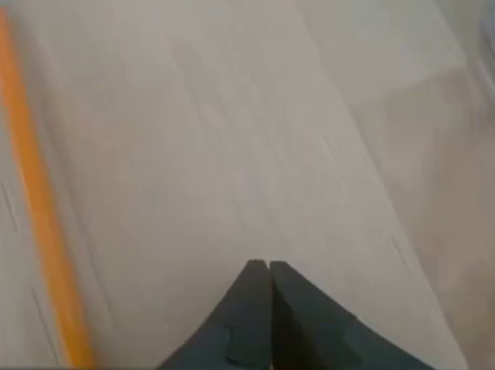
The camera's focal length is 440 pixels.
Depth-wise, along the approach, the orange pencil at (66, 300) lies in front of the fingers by 10 mm.
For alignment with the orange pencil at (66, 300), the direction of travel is left.
